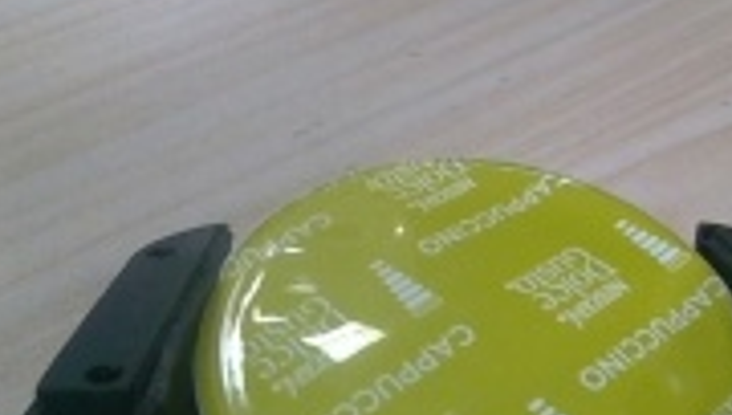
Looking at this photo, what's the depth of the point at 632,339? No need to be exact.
8 centimeters.

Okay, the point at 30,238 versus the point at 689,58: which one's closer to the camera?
The point at 30,238.

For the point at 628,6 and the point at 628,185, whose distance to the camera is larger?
The point at 628,6.

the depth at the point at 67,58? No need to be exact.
16 centimeters.

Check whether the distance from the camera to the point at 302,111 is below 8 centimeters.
Nope.

